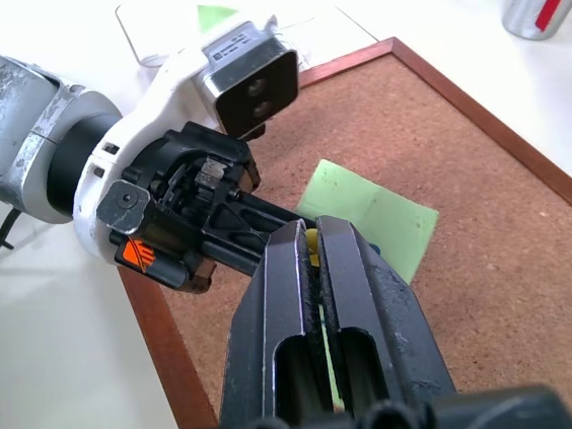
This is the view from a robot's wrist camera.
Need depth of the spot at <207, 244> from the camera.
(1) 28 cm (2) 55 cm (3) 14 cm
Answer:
3
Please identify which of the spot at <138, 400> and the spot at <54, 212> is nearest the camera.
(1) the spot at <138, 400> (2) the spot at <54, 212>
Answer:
2
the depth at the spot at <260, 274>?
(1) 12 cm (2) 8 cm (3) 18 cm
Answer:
2
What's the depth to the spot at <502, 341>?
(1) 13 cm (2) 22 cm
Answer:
2
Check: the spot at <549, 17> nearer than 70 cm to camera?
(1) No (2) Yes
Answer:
2
